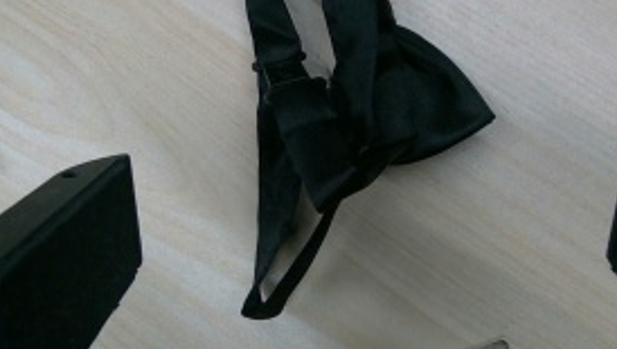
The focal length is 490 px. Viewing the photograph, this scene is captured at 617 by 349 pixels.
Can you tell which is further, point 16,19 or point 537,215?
point 16,19

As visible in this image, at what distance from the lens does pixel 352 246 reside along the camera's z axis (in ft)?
0.49

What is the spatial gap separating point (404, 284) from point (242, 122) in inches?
2.74

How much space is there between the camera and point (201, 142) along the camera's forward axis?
6.12 inches

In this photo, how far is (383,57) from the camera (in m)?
0.13

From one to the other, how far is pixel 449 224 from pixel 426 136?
0.097ft

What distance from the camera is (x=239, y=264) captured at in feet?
0.50

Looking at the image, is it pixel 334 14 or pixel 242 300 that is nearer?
pixel 334 14

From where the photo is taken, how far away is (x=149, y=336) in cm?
15.5

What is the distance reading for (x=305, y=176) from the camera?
11.1cm

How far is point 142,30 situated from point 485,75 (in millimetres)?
110

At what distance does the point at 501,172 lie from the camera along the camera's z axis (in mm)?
144

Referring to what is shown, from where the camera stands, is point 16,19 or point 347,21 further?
point 16,19

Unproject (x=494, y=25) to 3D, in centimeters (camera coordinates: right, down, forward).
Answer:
(5.8, -4.6, 14.6)

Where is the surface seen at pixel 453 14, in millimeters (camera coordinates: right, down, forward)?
(45, -50, 148)

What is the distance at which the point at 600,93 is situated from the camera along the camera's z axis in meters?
0.14

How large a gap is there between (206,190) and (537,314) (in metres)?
0.10
